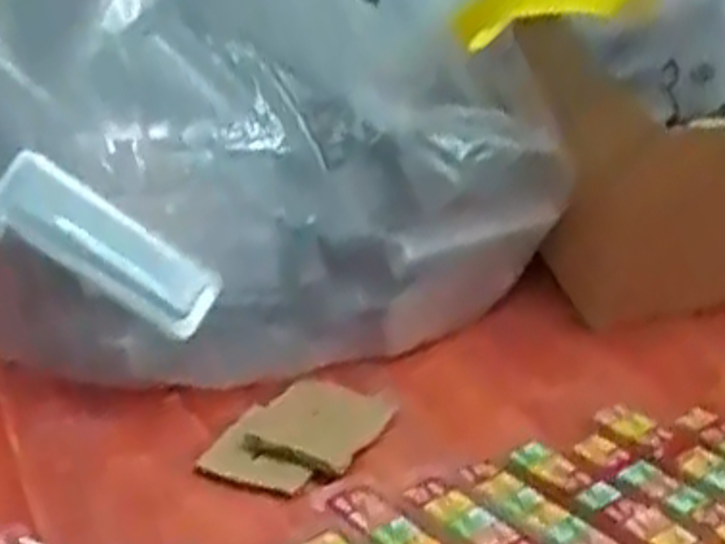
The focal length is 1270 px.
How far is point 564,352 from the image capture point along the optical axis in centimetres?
87.7

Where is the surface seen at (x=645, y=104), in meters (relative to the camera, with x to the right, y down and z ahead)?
(0.179, -0.105, 0.813)

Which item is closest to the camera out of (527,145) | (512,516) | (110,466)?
(512,516)

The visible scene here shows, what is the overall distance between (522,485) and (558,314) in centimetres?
23.7

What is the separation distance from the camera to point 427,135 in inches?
32.71

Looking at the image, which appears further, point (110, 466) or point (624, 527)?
point (110, 466)

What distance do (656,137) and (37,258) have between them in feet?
1.307

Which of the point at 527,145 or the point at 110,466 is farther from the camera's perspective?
the point at 527,145

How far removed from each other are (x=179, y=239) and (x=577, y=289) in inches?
11.60

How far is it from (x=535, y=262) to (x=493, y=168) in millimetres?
127

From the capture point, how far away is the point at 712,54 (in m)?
0.797

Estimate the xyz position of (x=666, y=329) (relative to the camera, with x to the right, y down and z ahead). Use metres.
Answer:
(0.213, 0.041, 0.893)

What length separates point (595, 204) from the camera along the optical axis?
33.82 inches

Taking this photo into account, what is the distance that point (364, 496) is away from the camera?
704 mm

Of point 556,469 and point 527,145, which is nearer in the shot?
point 556,469

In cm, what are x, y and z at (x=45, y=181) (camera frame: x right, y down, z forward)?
(-17.8, -5.0, 72.0)

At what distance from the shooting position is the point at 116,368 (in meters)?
0.762

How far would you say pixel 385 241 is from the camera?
0.813 metres

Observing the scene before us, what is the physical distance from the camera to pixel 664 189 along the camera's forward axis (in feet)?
2.794

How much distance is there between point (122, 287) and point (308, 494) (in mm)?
196

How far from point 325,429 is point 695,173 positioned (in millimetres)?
305

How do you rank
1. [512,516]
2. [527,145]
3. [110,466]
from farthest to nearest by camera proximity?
[527,145]
[110,466]
[512,516]

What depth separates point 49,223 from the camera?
2.426ft
